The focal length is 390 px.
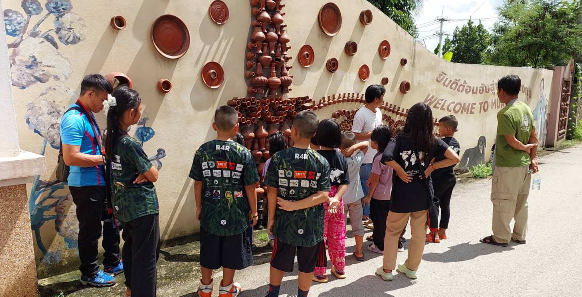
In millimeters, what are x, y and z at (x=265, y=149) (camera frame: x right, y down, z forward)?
(-294, 15, 4399)

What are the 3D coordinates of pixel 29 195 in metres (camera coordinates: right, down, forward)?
(-2.11, 0.38, 3.06)

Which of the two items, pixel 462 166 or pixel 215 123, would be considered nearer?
pixel 215 123

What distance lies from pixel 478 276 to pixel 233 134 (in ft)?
8.14

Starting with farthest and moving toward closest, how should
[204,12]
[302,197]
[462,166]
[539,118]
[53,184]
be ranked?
[539,118] → [462,166] → [204,12] → [53,184] → [302,197]

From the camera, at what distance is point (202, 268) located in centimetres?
285

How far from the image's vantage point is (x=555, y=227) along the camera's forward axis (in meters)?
4.72

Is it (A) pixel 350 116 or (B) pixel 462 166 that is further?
(B) pixel 462 166

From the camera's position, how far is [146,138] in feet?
12.0

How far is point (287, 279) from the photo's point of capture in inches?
131

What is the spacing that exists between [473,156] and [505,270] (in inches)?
195

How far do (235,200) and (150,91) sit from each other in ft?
5.10

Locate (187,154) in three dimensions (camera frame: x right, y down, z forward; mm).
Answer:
(-1071, 66, 3979)

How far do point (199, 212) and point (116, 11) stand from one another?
1.96 m

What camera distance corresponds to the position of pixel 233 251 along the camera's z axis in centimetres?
281

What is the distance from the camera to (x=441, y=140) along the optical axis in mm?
3261

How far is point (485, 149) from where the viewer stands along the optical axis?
27.7 feet

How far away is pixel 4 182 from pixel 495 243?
14.5 ft

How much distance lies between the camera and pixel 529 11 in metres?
10.8

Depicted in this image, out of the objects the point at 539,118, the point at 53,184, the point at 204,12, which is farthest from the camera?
the point at 539,118

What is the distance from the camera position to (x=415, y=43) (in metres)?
6.47

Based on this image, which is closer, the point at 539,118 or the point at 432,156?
the point at 432,156

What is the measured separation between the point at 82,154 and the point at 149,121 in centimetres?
98
